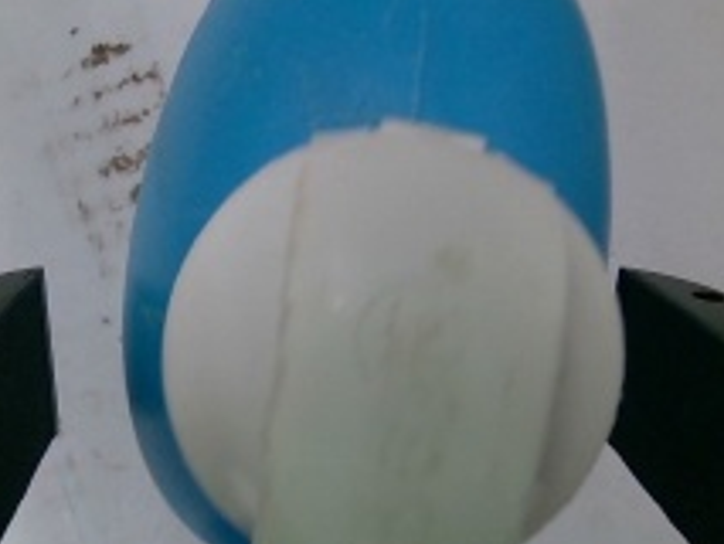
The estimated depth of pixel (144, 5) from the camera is 22.8cm.
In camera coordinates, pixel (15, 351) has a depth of 9.0cm.
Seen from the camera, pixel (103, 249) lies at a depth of 23.3cm.
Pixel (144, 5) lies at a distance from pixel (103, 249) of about 7.9cm.
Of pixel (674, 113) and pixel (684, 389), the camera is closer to pixel (684, 389).
